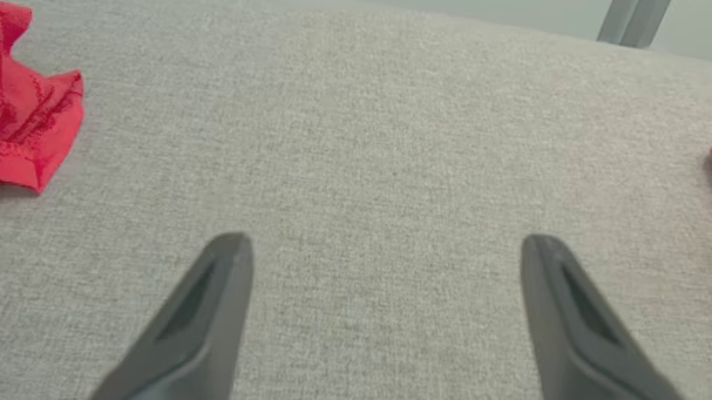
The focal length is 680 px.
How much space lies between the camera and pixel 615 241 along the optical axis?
271 mm

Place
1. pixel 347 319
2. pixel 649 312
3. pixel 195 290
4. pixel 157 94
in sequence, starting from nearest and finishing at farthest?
pixel 195 290
pixel 347 319
pixel 649 312
pixel 157 94

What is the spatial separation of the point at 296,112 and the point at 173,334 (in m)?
0.233

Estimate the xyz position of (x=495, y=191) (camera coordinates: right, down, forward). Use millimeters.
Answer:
(59, -3, 284)

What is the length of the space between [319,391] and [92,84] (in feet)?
0.613

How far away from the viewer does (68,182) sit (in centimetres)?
25.2

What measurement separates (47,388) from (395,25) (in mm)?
303

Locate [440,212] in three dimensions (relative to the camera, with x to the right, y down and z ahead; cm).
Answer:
(3.4, 0.5, 26.8)

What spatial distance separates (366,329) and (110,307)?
8.2 centimetres

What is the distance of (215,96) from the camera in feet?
1.020

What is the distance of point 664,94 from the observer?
39.3 cm

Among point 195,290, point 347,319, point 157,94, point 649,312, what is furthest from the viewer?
point 157,94

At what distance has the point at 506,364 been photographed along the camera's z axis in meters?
0.217

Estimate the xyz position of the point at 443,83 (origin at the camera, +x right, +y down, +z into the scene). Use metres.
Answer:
(0.046, -0.061, 0.353)

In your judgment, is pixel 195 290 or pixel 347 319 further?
pixel 347 319

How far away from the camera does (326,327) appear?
217 mm

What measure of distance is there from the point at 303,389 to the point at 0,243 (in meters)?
0.115

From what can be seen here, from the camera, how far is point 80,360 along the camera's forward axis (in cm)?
19.7

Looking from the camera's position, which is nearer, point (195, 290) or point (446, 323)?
point (195, 290)

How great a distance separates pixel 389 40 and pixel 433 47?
2.6 centimetres

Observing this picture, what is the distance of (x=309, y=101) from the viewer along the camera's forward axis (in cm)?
31.9

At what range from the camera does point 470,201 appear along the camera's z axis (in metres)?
0.277
